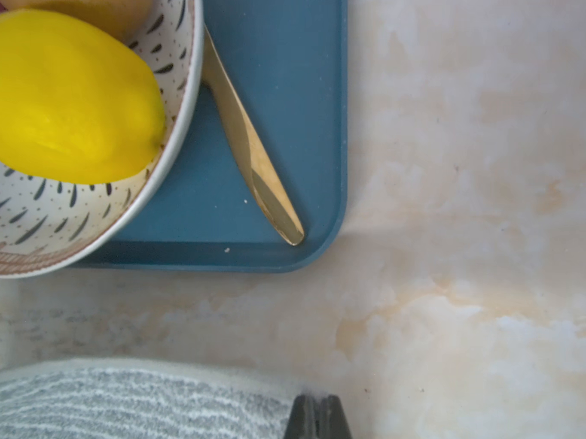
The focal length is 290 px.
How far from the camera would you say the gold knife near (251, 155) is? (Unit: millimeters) 157 mm
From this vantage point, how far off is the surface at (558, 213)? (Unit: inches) 4.7 in
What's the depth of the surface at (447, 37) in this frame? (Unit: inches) 5.4 in
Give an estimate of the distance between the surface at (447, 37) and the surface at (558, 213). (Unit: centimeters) 9.5 cm
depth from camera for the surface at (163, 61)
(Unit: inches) 6.5 in
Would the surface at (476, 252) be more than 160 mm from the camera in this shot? no
